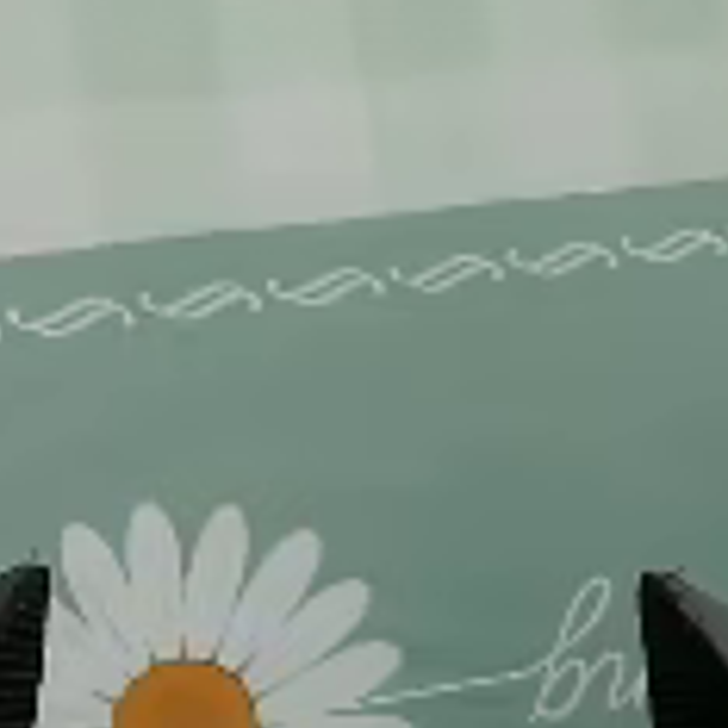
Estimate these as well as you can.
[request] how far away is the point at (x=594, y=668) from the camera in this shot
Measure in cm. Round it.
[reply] Approximately 41 cm.
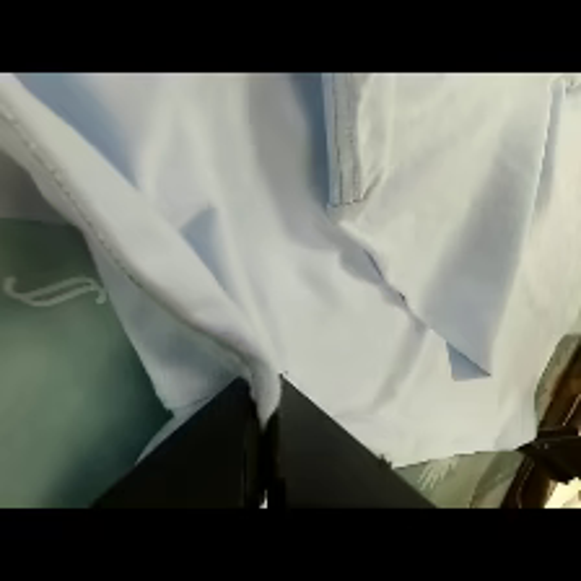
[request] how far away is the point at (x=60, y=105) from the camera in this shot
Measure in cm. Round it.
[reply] Approximately 15 cm.
